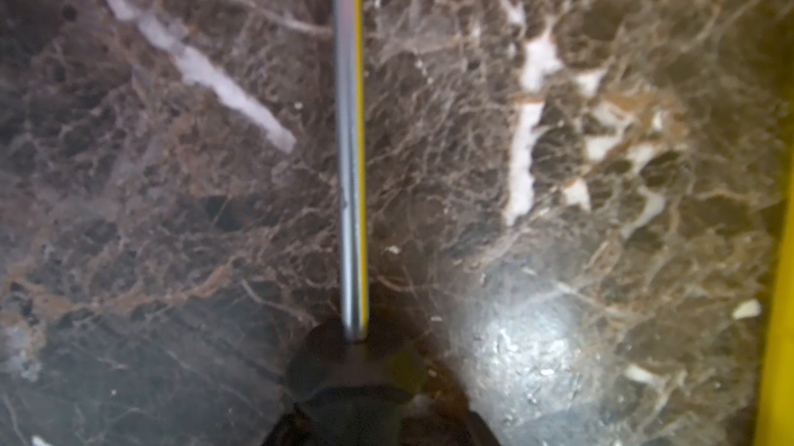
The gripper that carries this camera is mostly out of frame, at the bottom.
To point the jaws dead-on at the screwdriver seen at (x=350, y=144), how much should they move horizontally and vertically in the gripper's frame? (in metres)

Move the gripper 0.005 m to the left and 0.069 m up.

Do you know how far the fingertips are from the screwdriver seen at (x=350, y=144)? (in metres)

Around 0.071 m, I'd say.

